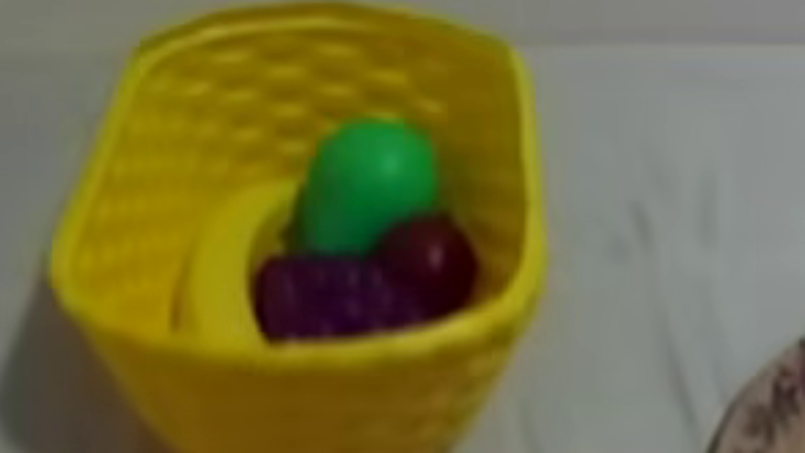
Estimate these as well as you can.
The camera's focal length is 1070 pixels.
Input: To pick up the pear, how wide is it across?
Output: About 64 millimeters.
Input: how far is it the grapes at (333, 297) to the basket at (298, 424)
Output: About 86 millimeters.
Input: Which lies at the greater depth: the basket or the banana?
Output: The banana.
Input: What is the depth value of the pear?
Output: About 493 millimeters.
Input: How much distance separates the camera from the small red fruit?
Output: About 472 millimeters.
